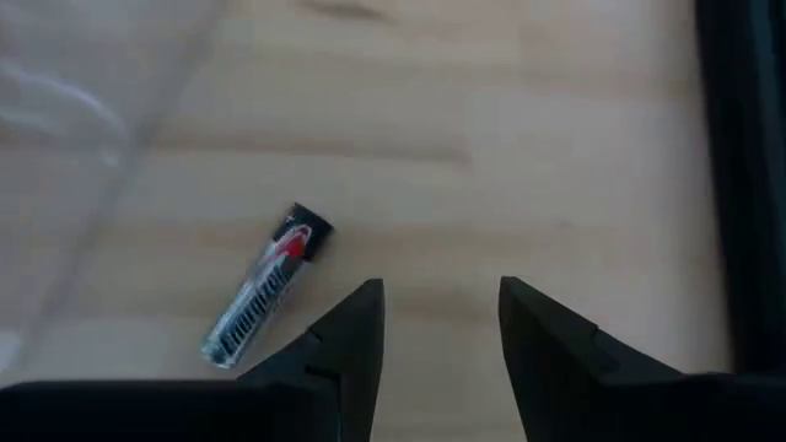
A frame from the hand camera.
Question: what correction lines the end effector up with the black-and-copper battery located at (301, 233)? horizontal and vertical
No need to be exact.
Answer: Roughly 40 mm to the left and 9 mm up.

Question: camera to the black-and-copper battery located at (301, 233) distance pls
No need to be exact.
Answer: Roughly 123 mm.

